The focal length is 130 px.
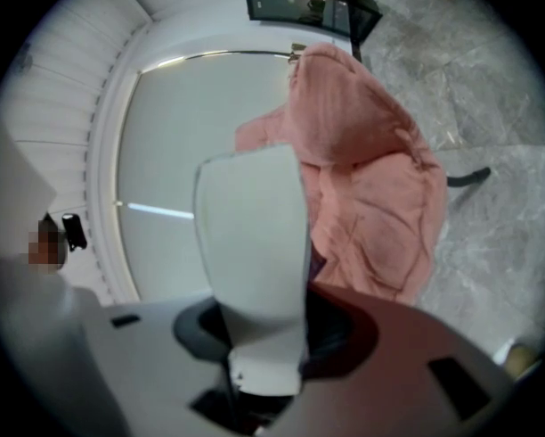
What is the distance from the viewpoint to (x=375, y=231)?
180 mm

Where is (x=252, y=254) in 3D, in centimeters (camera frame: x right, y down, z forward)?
(-1.1, 2.0, 7.3)

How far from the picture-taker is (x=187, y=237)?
1.183 m

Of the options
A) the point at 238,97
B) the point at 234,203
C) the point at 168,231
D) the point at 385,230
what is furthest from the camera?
the point at 168,231

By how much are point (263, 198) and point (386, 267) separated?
20.6cm

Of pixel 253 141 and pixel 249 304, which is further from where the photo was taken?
pixel 253 141

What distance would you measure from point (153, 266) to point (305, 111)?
2.005 metres

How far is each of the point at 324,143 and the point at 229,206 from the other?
163 millimetres

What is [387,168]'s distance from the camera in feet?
0.441

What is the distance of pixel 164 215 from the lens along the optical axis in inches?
44.65

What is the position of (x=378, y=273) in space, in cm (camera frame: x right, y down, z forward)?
(16.8, 8.8, 17.3)

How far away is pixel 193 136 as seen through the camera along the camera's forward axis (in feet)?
3.230

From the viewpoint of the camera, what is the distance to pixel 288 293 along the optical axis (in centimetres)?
7.4

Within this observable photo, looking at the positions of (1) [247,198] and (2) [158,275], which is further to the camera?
(2) [158,275]

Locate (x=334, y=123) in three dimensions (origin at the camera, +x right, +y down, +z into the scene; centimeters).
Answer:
(7.1, -10.9, 12.7)

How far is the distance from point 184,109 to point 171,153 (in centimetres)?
44.9

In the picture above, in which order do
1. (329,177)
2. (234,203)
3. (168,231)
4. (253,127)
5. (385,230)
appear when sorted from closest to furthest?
(234,203), (385,230), (329,177), (253,127), (168,231)

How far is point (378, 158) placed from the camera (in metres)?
0.146

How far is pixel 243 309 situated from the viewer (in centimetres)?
7.3

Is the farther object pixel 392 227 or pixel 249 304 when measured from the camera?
pixel 392 227

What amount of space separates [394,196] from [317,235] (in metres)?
0.326

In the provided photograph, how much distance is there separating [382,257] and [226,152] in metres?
1.188

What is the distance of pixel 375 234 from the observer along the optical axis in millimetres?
179
